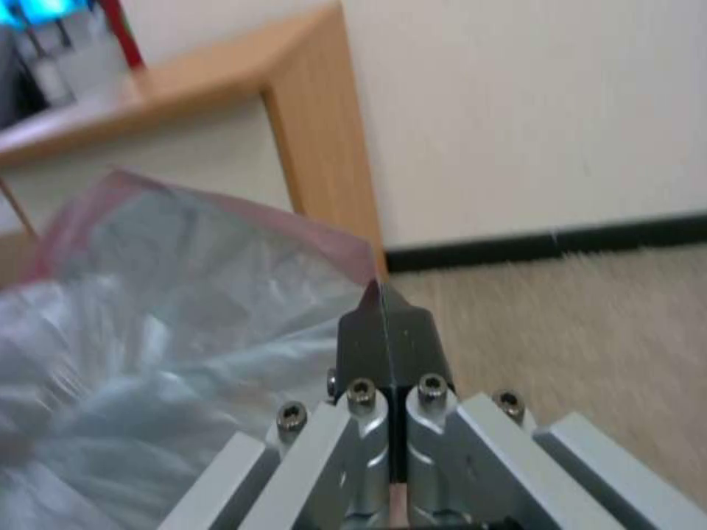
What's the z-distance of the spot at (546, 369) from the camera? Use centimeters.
The spot at (546, 369) sits about 59.9 centimeters away.
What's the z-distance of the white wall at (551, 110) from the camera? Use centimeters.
The white wall at (551, 110) sits about 62.5 centimeters away.
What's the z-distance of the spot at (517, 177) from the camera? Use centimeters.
The spot at (517, 177) sits about 69.1 centimeters away.
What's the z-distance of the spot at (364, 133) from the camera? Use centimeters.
The spot at (364, 133) sits about 66.4 centimeters away.
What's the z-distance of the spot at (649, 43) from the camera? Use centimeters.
The spot at (649, 43) sits about 55.8 centimeters away.
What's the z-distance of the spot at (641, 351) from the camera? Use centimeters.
The spot at (641, 351) sits about 57.9 centimeters away.
